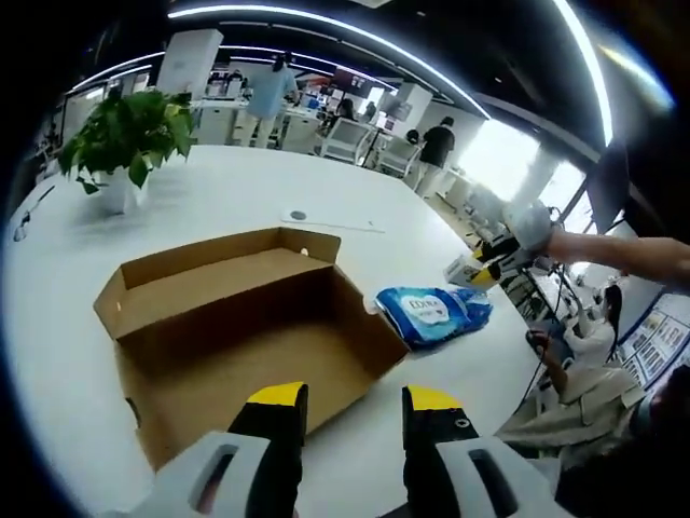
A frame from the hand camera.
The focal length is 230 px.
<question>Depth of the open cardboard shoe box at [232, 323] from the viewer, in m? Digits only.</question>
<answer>0.238</answer>
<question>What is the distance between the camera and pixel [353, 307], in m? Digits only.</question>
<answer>0.295</answer>
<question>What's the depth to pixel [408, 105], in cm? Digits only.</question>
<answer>263.9</answer>
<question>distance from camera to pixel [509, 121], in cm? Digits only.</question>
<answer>289.3</answer>
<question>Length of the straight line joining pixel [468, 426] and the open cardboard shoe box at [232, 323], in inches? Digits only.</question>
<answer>10.1</answer>
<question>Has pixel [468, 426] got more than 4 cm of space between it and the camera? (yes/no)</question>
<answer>Yes.</answer>
